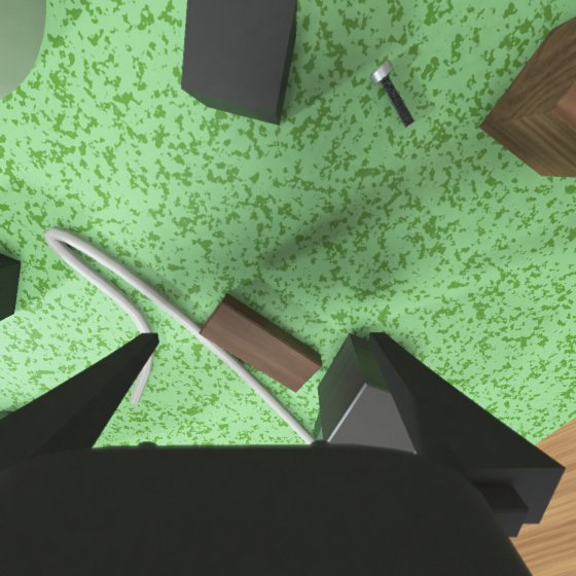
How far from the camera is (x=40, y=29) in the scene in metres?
0.123

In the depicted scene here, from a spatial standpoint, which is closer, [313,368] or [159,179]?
[159,179]

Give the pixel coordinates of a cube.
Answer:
[240,55]

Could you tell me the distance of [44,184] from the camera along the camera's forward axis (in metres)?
0.149

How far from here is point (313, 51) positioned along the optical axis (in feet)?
0.413

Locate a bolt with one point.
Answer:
[392, 92]

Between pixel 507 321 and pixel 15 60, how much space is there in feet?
0.906

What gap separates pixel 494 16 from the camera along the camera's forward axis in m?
0.120

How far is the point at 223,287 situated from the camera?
169 mm

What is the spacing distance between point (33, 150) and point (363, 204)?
0.166 metres

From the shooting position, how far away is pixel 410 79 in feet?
0.424

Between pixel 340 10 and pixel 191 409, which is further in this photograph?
pixel 191 409

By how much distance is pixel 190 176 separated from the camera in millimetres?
146

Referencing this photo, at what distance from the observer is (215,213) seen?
0.501 ft

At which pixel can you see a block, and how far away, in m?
[260, 344], 0.167 m

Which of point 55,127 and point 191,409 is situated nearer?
point 55,127

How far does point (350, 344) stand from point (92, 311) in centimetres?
15.6

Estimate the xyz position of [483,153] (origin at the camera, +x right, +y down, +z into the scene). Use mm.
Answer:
(94, -65, 140)

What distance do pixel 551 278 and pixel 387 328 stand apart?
0.308ft

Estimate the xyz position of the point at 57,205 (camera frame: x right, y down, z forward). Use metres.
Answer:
(-0.121, -0.043, 0.152)
